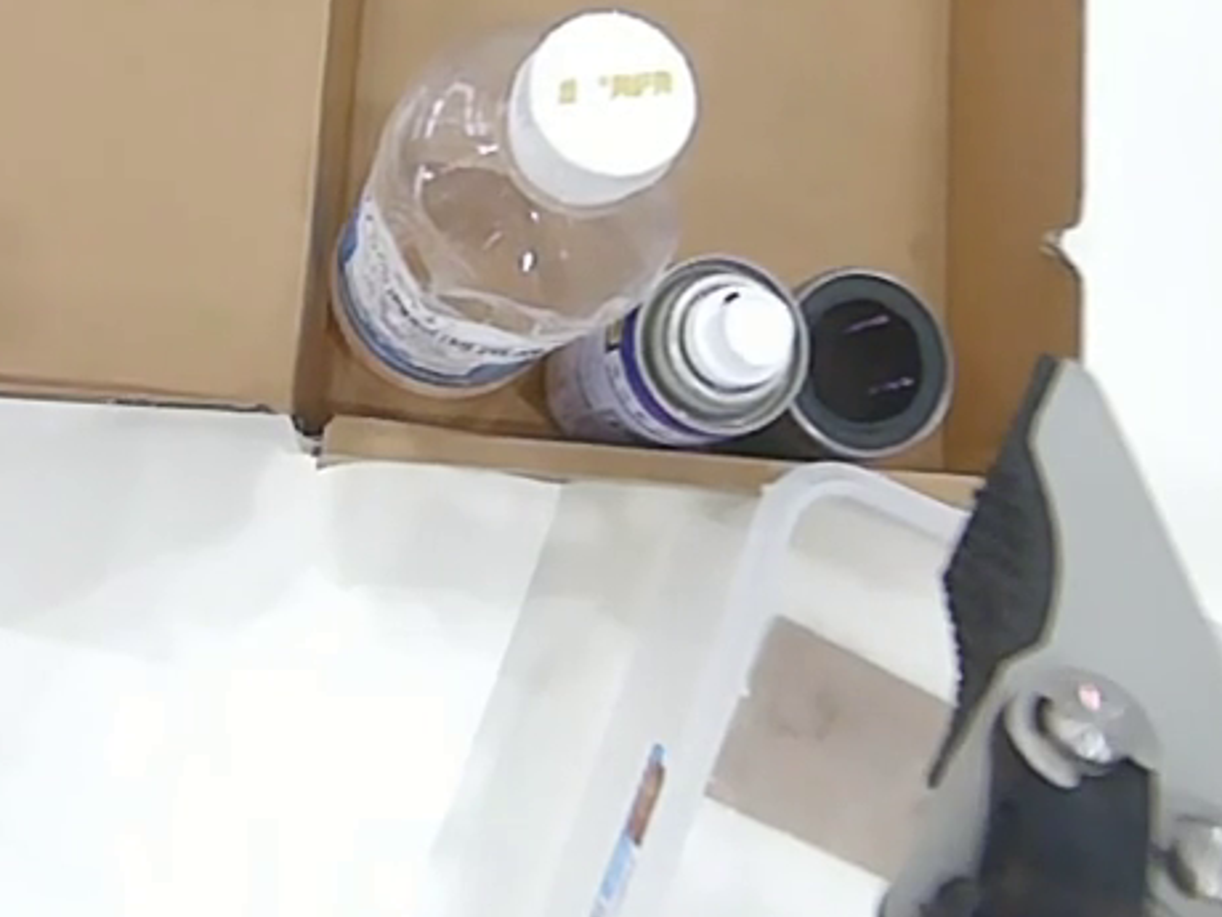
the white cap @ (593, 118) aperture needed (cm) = 3
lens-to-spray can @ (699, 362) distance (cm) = 30
